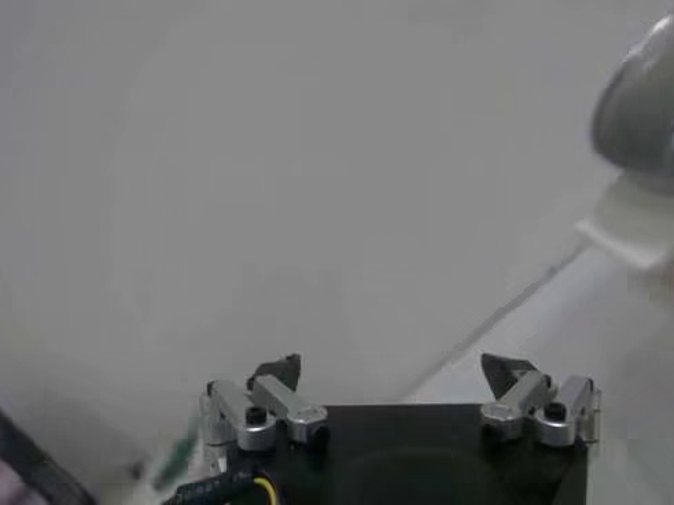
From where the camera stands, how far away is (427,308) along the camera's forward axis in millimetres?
621

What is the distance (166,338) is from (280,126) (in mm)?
342

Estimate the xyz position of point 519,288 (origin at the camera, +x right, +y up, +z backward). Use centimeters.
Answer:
(25.3, -5.0, -60.7)

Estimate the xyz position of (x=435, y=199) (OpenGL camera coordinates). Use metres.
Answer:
(0.127, 0.067, -0.569)

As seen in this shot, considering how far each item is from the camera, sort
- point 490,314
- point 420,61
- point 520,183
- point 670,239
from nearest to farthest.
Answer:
point 670,239 → point 420,61 → point 520,183 → point 490,314

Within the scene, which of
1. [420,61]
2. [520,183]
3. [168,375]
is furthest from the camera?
[168,375]

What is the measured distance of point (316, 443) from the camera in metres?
0.156

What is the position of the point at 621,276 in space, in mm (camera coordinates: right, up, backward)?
(324, -27, -489)

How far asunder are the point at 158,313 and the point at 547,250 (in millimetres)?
540

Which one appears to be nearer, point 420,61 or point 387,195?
point 420,61

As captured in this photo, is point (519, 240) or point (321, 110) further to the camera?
point (519, 240)

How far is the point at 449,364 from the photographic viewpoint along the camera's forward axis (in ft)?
2.063

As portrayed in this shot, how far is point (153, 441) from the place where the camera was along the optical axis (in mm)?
722

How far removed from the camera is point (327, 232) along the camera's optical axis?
0.592 meters

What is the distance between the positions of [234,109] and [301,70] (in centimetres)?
9.2

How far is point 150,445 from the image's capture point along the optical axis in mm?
724

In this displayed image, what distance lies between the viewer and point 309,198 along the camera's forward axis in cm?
57.8

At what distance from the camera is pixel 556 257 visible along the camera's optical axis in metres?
0.588

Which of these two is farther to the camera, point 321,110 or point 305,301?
point 305,301

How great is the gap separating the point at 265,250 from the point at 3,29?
1.255 ft

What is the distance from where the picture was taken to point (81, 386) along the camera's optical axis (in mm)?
694

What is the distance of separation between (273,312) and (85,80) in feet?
1.188

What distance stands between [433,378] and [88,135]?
55.1cm
